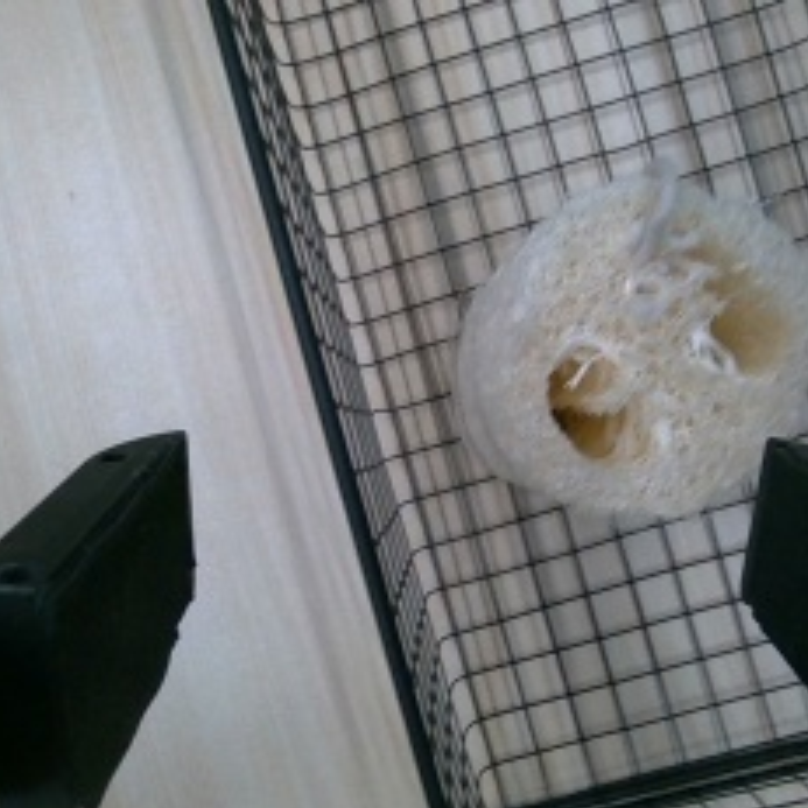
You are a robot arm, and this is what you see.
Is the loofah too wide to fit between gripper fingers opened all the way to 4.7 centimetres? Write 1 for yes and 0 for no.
1
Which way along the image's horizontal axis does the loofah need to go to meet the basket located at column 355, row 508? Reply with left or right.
Left.
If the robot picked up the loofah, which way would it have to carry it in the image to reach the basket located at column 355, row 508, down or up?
Down.
